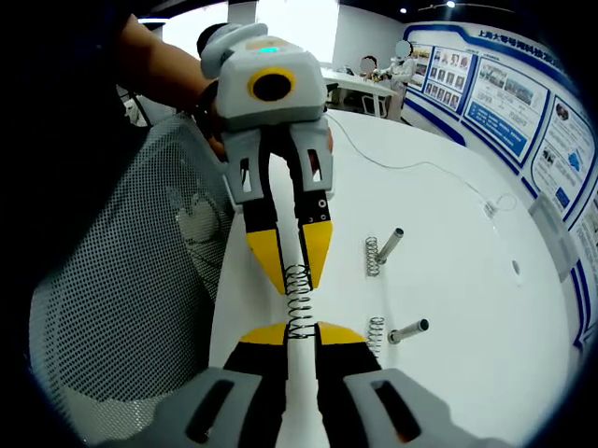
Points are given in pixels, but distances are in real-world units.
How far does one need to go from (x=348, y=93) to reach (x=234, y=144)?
8.720ft

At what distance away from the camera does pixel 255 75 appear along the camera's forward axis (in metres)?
0.08

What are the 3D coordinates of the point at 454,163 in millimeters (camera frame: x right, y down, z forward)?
(522, -226, 499)

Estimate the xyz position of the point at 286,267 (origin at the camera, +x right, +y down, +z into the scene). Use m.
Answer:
(-0.019, 0.044, 0.227)

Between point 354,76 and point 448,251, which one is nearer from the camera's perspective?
point 448,251

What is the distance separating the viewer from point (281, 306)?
0.645ft

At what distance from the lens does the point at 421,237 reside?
27.4cm

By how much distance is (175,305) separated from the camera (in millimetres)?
169

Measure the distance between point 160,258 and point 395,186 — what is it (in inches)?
15.78

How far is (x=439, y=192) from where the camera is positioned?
0.36 meters

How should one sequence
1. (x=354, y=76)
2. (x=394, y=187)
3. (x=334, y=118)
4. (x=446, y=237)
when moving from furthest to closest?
1. (x=354, y=76)
2. (x=334, y=118)
3. (x=394, y=187)
4. (x=446, y=237)

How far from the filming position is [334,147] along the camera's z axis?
0.43 m

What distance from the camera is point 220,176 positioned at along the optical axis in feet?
0.91

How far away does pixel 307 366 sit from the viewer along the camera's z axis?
157 mm

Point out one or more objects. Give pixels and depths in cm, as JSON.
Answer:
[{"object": "spring", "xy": [372, 254], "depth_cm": 23.9}, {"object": "pin", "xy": [390, 245], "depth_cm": 21.1}]

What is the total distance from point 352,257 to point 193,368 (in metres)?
0.24

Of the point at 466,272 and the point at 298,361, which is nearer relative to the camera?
the point at 298,361

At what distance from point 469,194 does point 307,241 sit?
53.1cm
